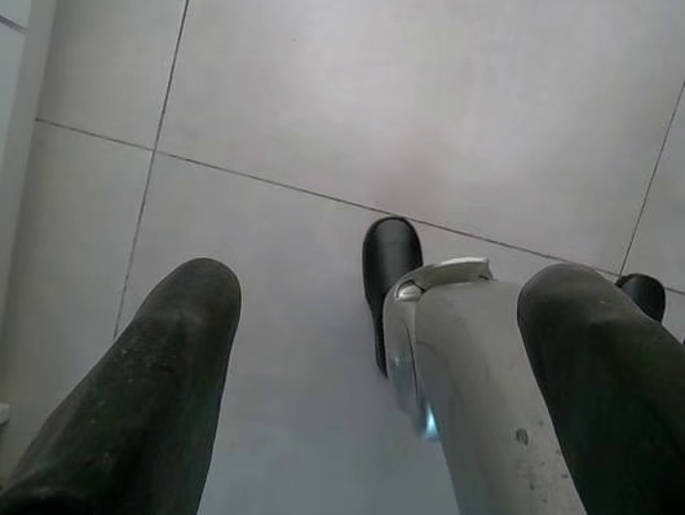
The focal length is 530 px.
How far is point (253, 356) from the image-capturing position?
0.632 meters

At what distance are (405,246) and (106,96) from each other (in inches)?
14.95

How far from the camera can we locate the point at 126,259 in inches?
24.60

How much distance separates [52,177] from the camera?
2.015 feet

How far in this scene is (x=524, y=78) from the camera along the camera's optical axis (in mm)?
597

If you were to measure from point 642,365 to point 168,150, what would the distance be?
1.992 feet

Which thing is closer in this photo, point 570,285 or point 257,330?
point 570,285

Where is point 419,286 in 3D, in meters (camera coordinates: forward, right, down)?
(0.352, 0.051, 0.020)

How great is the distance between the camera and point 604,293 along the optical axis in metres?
0.086

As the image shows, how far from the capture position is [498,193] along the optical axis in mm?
614

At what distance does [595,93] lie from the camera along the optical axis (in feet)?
1.968

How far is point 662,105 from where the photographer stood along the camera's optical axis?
1.975 ft

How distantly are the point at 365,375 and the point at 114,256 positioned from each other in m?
0.330

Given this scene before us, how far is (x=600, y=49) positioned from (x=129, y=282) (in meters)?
0.606

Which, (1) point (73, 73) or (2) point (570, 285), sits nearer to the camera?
(2) point (570, 285)

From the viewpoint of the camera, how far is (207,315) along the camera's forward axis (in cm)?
8.1

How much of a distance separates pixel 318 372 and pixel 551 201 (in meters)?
0.341

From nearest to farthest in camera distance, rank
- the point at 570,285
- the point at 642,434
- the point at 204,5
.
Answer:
the point at 642,434 < the point at 570,285 < the point at 204,5

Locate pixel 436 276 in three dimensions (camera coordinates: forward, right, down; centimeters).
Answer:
(35.3, 6.3, 1.3)

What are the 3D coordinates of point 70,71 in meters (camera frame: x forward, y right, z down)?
(0.596, -0.308, -0.210)

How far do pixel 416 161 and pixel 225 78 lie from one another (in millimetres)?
237

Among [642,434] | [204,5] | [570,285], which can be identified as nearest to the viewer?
[642,434]
